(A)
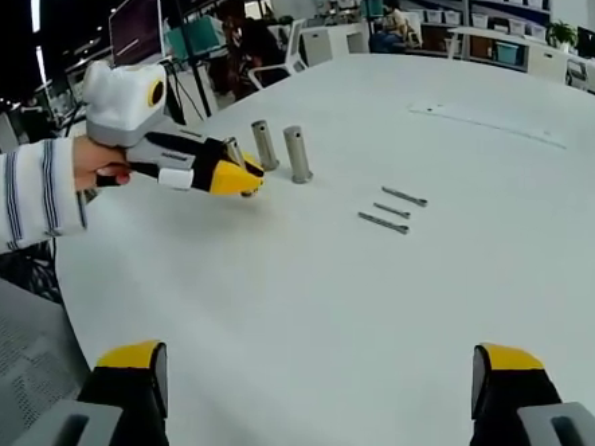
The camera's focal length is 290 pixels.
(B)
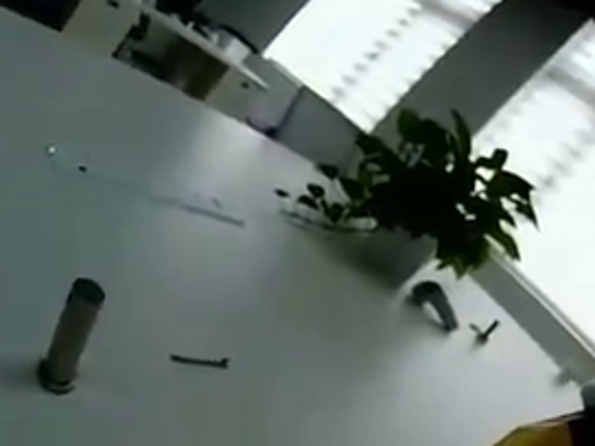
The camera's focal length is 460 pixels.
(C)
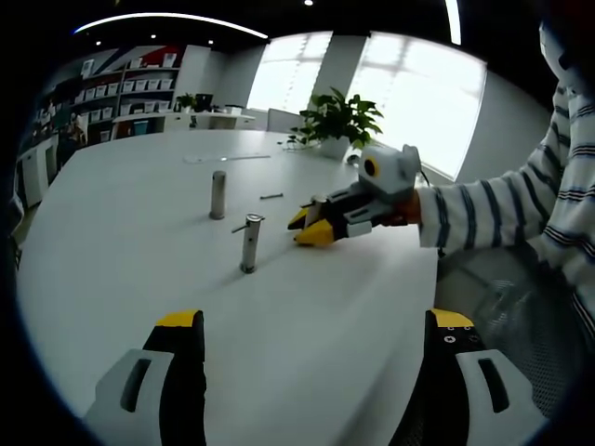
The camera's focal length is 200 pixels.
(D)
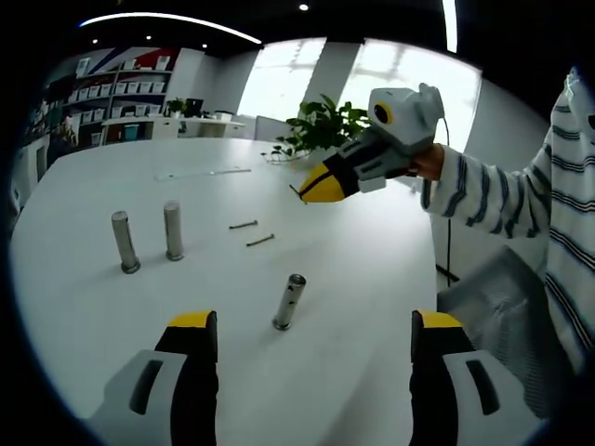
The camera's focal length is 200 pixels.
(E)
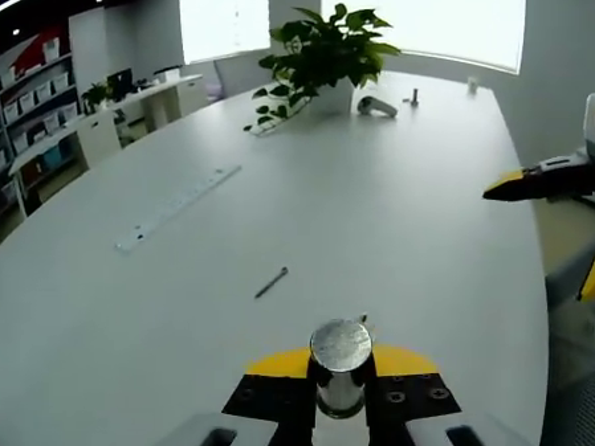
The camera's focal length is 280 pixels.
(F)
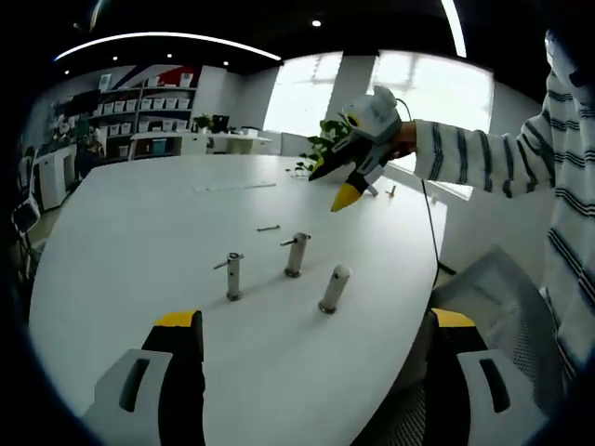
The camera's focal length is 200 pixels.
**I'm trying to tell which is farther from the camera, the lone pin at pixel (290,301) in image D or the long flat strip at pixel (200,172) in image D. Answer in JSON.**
{"value": "long flat strip"}

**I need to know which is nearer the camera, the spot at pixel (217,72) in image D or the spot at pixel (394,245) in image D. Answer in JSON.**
{"value": "spot at pixel (394,245) in image D"}

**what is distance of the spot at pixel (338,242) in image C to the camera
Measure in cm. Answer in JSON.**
{"value_cm": 29.4}

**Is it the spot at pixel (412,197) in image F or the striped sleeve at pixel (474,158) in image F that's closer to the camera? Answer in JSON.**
{"value": "striped sleeve at pixel (474,158) in image F"}

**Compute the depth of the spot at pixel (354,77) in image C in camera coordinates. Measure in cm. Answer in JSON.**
{"value_cm": 216.2}

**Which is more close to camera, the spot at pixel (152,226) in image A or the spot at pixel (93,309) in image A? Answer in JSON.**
{"value": "spot at pixel (93,309) in image A"}

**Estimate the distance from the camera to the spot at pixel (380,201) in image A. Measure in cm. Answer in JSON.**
{"value_cm": 27.6}

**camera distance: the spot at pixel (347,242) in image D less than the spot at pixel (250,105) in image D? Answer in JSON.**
{"value": true}

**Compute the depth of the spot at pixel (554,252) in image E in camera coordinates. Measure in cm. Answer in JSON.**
{"value_cm": 115.9}

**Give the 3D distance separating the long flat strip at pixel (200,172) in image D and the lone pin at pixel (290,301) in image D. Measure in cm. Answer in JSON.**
{"value_cm": 44.3}

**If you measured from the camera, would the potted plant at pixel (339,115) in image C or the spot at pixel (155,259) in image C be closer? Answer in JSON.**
{"value": "spot at pixel (155,259) in image C"}

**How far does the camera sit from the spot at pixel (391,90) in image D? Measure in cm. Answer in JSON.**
{"value_cm": 15.7}

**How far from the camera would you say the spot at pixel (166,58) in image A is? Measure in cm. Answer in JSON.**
{"value_cm": 53.4}

